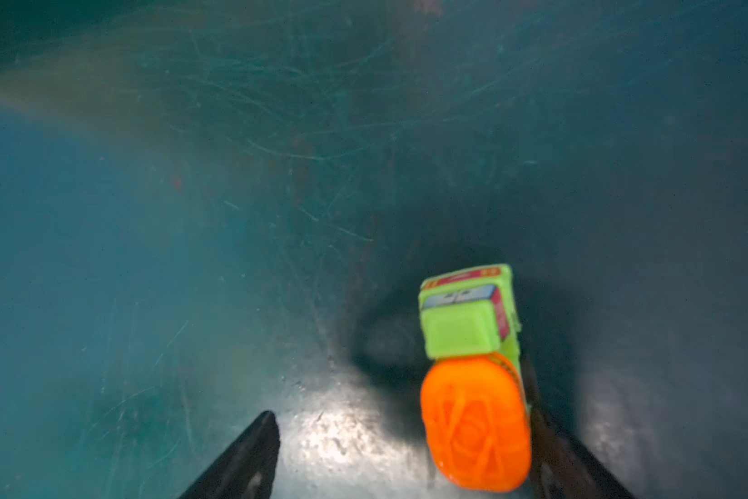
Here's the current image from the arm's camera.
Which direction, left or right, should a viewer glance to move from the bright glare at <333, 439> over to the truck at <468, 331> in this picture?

Right.

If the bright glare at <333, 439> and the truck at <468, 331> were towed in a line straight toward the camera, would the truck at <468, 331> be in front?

Yes.

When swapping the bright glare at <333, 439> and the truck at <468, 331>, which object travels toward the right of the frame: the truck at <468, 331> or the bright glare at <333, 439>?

The bright glare.

